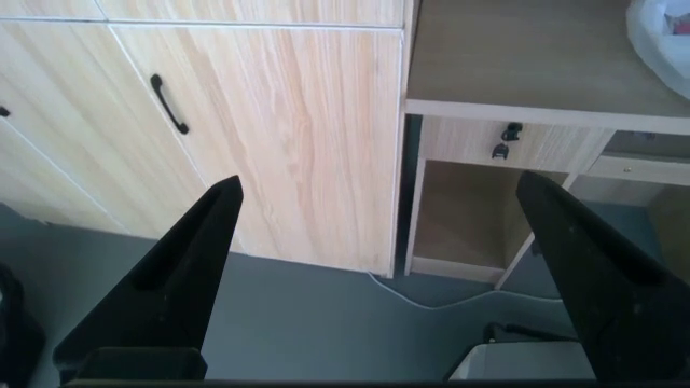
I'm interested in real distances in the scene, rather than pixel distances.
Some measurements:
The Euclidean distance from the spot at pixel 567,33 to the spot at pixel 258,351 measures 1035 millimetres.
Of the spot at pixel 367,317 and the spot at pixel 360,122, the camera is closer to the spot at pixel 360,122.
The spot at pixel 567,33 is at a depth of 623 millimetres.
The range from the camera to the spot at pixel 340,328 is 1022 millimetres.
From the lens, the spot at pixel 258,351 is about 994 millimetres away.
